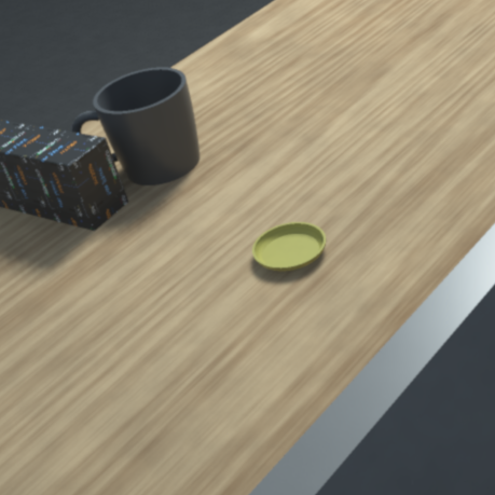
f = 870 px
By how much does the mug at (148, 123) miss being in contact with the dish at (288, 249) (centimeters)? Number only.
16.0

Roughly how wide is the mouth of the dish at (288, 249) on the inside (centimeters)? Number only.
6.0

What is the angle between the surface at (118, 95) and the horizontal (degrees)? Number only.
88

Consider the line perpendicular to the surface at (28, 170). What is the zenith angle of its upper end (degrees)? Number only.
90

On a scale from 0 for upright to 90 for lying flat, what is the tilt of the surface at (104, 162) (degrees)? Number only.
0

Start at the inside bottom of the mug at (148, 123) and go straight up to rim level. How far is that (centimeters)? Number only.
8.6

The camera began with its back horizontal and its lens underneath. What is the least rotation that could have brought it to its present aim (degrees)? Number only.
55

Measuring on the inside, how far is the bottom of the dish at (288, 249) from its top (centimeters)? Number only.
0.8

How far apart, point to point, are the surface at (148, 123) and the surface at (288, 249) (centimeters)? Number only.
20.1

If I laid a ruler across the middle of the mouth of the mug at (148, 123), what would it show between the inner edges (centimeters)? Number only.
8.7

